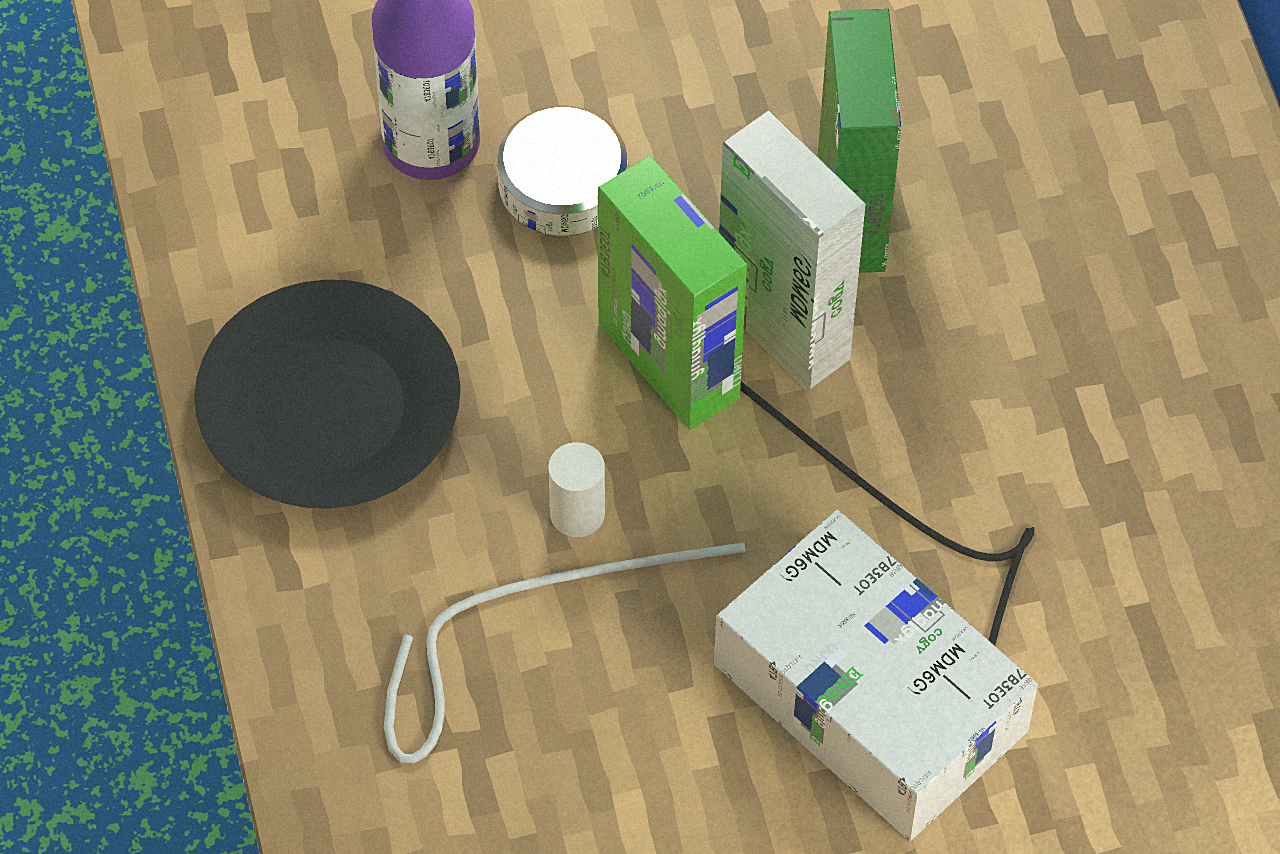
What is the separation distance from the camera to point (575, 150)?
2.662 m

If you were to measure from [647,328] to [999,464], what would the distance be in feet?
0.791

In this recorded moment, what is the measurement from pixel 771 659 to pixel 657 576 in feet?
0.435

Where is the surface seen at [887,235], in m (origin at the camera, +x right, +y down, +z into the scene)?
(0.159, -0.123, 2.619)

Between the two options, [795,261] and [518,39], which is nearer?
[795,261]

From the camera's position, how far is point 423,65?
2578 millimetres

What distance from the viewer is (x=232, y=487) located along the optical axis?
2.575 meters

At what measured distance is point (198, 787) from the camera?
317.7 cm

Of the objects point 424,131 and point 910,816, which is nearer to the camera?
point 910,816

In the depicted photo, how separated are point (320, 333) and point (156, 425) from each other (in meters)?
0.742

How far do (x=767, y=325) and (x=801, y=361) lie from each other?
0.109ft

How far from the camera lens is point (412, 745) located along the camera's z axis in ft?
8.155

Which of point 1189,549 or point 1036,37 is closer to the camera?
point 1189,549

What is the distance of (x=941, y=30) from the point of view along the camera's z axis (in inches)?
108.44

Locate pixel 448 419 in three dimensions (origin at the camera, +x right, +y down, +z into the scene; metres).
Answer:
(-0.121, -0.005, 2.579)

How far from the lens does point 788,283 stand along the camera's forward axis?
8.305 ft

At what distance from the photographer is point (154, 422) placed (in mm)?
3341
